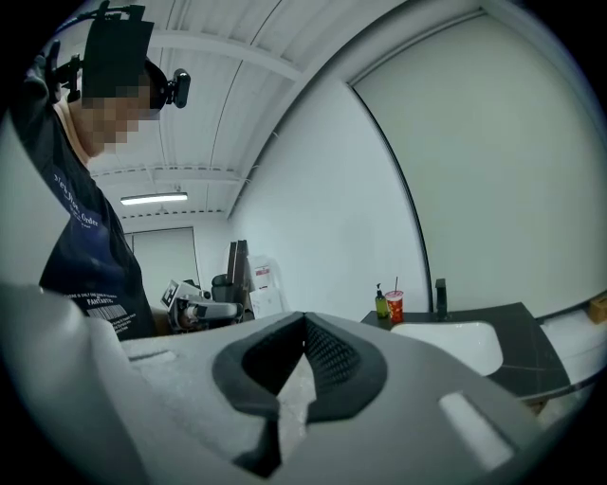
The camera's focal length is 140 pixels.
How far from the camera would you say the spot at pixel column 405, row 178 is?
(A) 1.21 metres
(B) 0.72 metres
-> B
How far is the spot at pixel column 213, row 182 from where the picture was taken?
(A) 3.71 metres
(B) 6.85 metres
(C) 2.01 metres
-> C
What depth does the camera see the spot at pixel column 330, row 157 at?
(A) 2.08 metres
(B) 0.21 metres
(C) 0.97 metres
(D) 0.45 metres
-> C
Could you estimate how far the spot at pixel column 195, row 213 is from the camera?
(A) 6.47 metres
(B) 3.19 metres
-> B
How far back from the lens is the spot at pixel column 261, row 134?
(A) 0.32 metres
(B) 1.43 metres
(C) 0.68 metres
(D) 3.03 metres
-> B
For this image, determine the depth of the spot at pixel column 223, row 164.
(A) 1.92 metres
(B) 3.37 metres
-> A
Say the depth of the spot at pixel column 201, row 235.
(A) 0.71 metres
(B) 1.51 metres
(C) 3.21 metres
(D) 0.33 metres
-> C
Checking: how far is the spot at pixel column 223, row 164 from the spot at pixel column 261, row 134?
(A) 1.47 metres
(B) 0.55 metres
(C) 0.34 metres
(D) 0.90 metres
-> D
